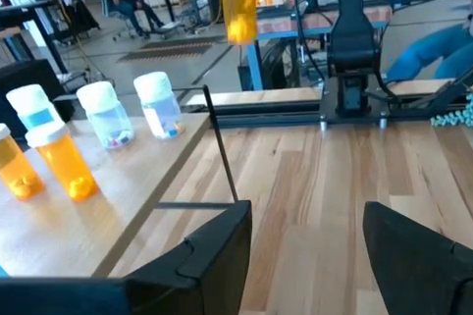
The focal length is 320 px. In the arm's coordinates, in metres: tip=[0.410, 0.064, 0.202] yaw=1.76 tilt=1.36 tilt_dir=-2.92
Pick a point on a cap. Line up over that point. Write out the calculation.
Cap: pixel (96, 94)
Where the gripper would land: below the image
Offset right in the image ≈ -0.194 m
Offset up in the image ≈ 0.205 m
Image right, in the arm's axes = (cos(yaw), sin(yaw)) = (cos(1.76), sin(1.76)) = (-0.188, 0.982)
Image up, in the arm's axes = (-sin(yaw), cos(yaw)) = (-0.982, -0.188)
Move = offset right × image right + offset up × image up = -0.194 × (-0.188, 0.982) + 0.205 × (-0.982, -0.188) = (-0.165, -0.229) m
New position = tip + move = (0.410, 0.064) + (-0.165, -0.229) = (0.245, -0.165) m
Length of the move = √((-0.165)² + (-0.229)²) = 0.282 m
Lined up already (within 0.02 m)? 0.282 ≥ 0.02, so no
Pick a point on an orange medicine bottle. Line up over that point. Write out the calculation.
Orange medicine bottle: pixel (48, 137)
Where the gripper would land: below the image
Offset right in the image ≈ -0.186 m
Offset up in the image ≈ 0.120 m
Image right, in the arm's axes = (cos(yaw), sin(yaw)) = (cos(1.76), sin(1.76)) = (-0.188, 0.982)
Image up, in the arm's axes = (-sin(yaw), cos(yaw)) = (-0.982, -0.188)
Move = offset right × image right + offset up × image up = -0.186 × (-0.188, 0.982) + 0.120 × (-0.982, -0.188) = (-0.083, -0.205) m
New position = tip + move = (0.410, 0.064) + (-0.083, -0.205) = (0.327, -0.141) m
Length of the move = √((-0.083)² + (-0.205)²) = 0.221 m
Lined up already (within 0.02 m)? 0.221 ≥ 0.02, so no
